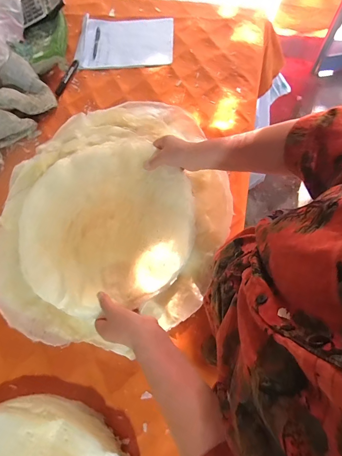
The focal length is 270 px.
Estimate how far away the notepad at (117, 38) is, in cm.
86.1
